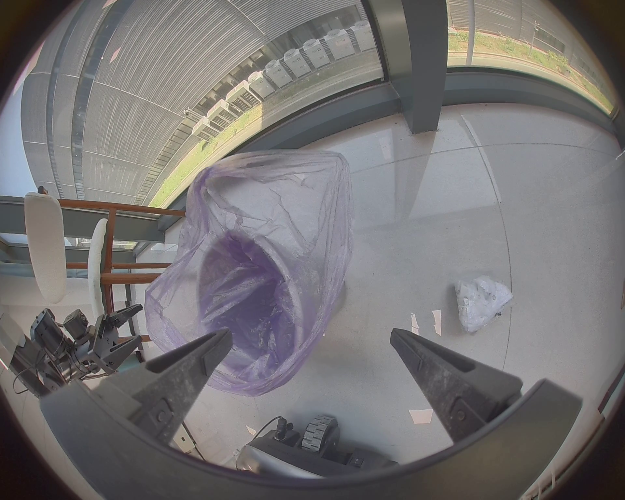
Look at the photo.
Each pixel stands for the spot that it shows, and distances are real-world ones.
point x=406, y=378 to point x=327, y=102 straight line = 70.8 cm
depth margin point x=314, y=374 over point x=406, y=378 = 10.5 cm
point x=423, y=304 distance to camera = 30.0 cm
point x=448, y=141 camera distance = 27.4 cm
